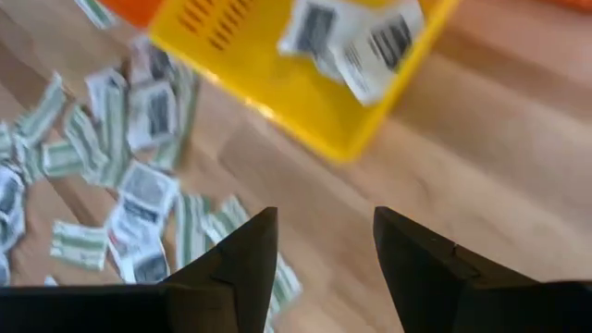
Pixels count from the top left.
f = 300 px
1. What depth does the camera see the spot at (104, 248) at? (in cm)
25.5 cm
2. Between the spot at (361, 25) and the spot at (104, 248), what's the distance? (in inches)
10.5 in
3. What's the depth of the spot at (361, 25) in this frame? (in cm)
18.0 cm
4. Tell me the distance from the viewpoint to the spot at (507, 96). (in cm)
15.3 cm
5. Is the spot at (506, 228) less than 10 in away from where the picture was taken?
Yes
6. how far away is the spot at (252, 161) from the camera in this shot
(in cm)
20.8 cm
